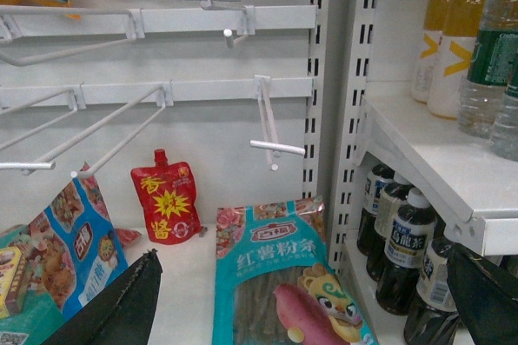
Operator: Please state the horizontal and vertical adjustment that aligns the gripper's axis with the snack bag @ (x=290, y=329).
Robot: The gripper should go 2 cm right and 28 cm down.
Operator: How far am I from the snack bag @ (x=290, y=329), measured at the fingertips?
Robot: Looks like 34 cm.
